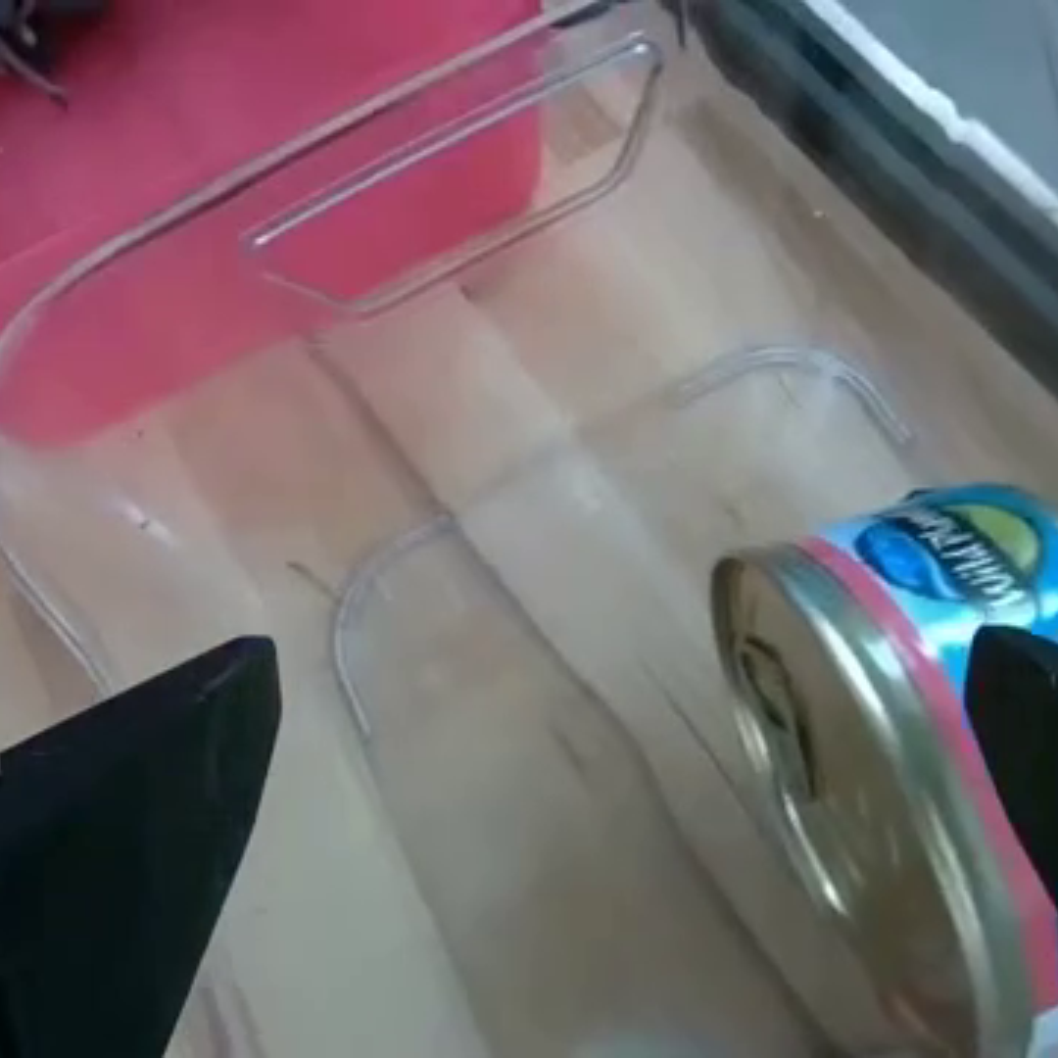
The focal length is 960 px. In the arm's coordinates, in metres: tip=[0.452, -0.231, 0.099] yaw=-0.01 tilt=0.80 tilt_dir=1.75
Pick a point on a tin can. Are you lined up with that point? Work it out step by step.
Tin can: at (850, 606)
Spot straight below the gripper: (696, 803)
Error right in the picture ≈ 0.027 m
Error up in the picture ≈ 0.017 m
Picture right, in the arm's axes = (cos(yaw), sin(yaw)) = (cos(-0.01), sin(-0.01)) = (1.000, -0.010)
Picture up, in the arm's axes = (-sin(yaw), cos(yaw)) = (0.010, 1.000)
Move = error right * picture right + error up * picture up = 0.027 * (1.000, -0.010) + 0.017 * (0.010, 1.000) = (0.027, 0.017) m
Target = tip + move = (0.452, -0.231) + (0.027, 0.017) = (0.479, -0.214) m
Length of the move = sqrt(0.027^2 + 0.017^2) = 0.032 m
Lined up (within 0.02 m)? 0.032 >= 0.02, so no
